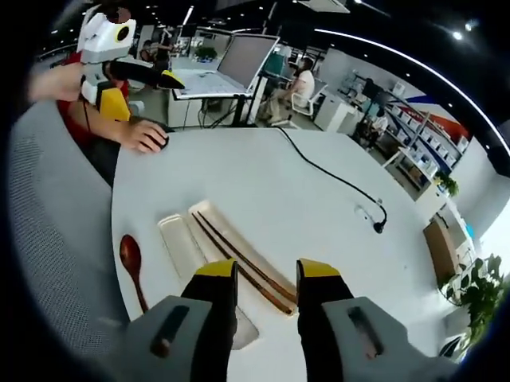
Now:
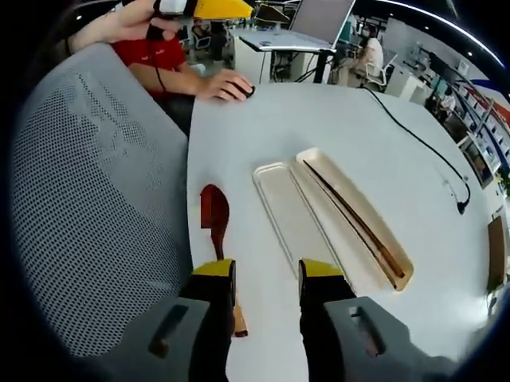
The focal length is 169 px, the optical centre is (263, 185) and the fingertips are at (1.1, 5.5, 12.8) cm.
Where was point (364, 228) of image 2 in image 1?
[251, 266]
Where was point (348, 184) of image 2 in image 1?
[233, 230]
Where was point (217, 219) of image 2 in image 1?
[133, 264]
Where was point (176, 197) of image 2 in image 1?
[103, 245]
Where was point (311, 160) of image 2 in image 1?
[204, 211]
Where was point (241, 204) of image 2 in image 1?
[150, 251]
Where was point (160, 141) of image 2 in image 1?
[89, 194]
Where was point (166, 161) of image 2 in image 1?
[94, 211]
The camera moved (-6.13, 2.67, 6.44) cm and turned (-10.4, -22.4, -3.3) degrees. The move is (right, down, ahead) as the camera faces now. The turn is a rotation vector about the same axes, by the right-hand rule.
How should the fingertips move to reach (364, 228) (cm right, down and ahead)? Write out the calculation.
Same point in image 1: (251, 266)
Lens distortion: too large to triangulate
Estimated depth: about 19.2 cm
Right of the camera: about 13.4 cm
Down from the camera: about 5.6 cm
Offset = (right, down, depth) - fingertips = (13.4, 5.6, 19.2) - (1.1, 5.5, 12.8) = (12.3, 0.1, 6.4) cm
Would closing now pinch that exact spot? no
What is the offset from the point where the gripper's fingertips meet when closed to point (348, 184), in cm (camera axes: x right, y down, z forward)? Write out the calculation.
Same point in image 1: (233, 230)
Lens distortion: too large to triangulate
Estimated depth: about 22.1 cm
Right of the camera: about 12.1 cm
Down from the camera: about -0.2 cm
Offset = (right, down, depth) - fingertips = (12.1, -0.2, 22.1) - (1.1, 5.5, 12.8) = (11.0, -5.7, 9.3) cm
Would closing now pinch that exact spot? no
